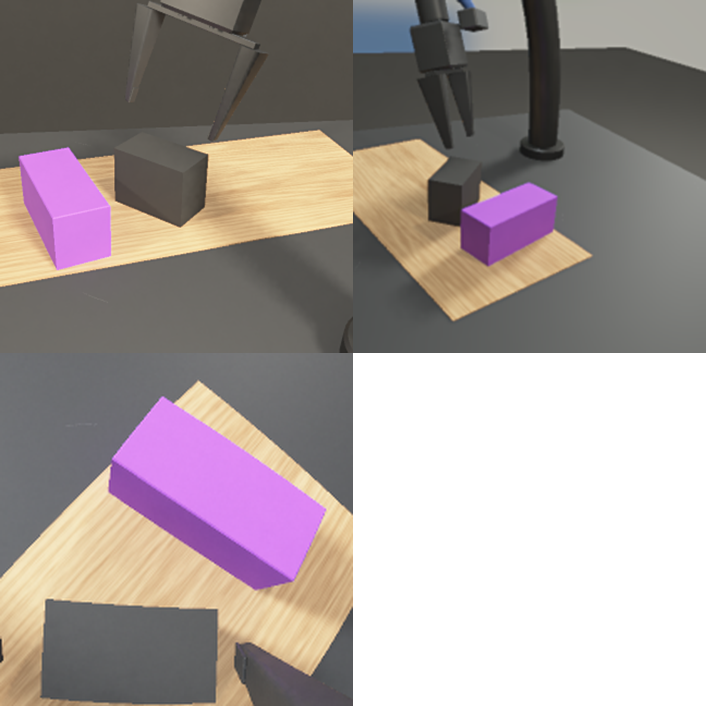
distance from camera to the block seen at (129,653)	7.2 in
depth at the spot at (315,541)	11.6 in
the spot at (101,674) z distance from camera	7.0 in
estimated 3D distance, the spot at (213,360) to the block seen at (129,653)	10.1 in
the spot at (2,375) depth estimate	10.8 in
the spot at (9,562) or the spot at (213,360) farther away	the spot at (213,360)
